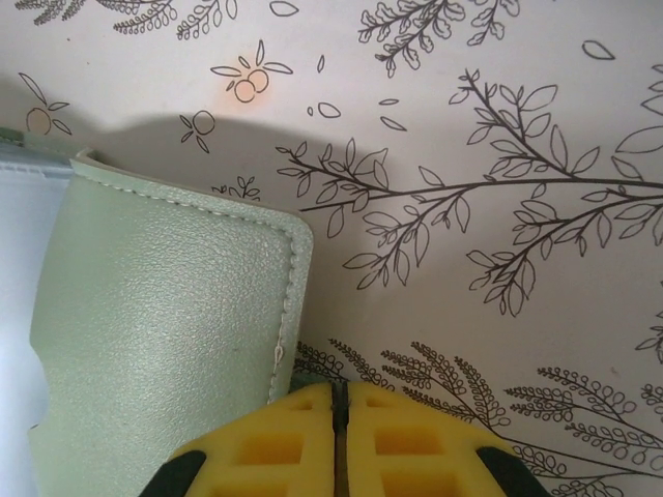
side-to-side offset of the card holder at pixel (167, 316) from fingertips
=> Left by 37 millimeters.
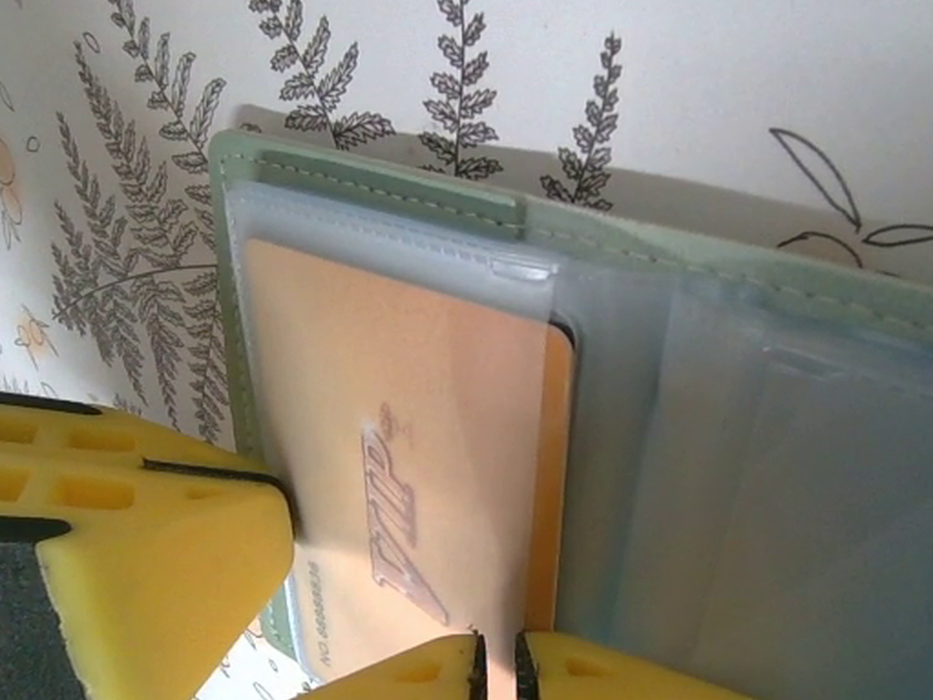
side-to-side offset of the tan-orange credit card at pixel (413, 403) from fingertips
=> Left by 11 millimeters.
